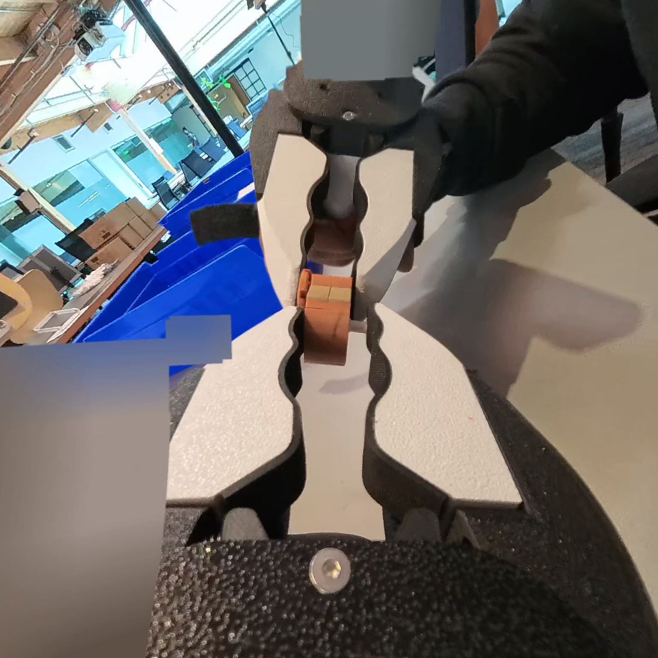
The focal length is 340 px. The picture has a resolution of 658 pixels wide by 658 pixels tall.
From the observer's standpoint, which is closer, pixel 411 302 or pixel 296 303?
pixel 296 303

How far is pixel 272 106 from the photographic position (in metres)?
0.181

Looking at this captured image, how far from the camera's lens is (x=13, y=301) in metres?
0.506

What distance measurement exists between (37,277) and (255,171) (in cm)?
211.8

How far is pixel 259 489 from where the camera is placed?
0.217ft

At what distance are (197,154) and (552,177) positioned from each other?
202.64 inches

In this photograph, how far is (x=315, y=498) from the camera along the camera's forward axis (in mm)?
214

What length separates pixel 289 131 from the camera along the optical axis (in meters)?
0.175

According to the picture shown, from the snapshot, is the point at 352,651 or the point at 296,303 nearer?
the point at 352,651

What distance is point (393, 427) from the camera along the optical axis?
7.5cm

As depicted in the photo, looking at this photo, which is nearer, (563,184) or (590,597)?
(590,597)

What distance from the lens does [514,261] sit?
266 mm

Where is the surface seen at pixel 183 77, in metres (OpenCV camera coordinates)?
(-0.546, -0.944, 1.323)

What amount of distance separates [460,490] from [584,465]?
13.2 centimetres

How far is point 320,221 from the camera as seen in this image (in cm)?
21.2

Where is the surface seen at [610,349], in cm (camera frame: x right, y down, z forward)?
(15.2, 1.1, 18.0)

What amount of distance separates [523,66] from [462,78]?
51mm
